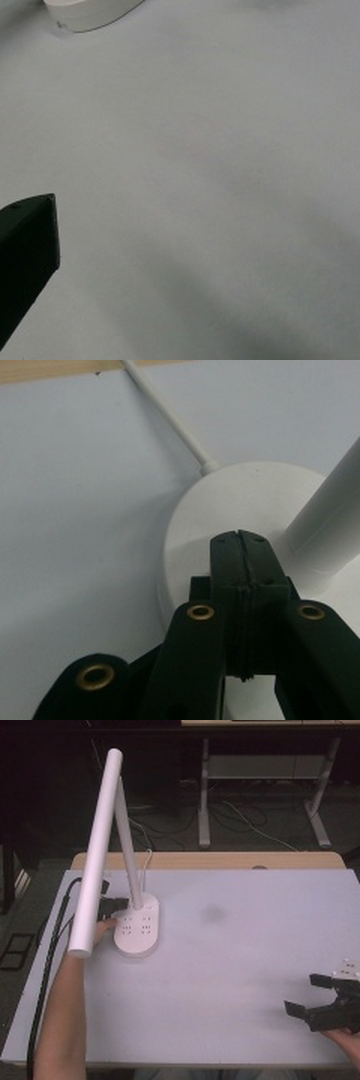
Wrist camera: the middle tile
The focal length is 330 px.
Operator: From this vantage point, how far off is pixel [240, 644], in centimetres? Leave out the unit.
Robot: 7.7
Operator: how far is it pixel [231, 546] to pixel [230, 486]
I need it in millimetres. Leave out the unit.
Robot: 45
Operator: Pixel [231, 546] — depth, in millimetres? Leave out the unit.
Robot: 92
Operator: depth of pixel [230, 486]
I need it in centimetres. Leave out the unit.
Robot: 13.0
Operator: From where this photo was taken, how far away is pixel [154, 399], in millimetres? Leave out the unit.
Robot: 185
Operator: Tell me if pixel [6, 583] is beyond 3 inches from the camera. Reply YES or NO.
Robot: YES.
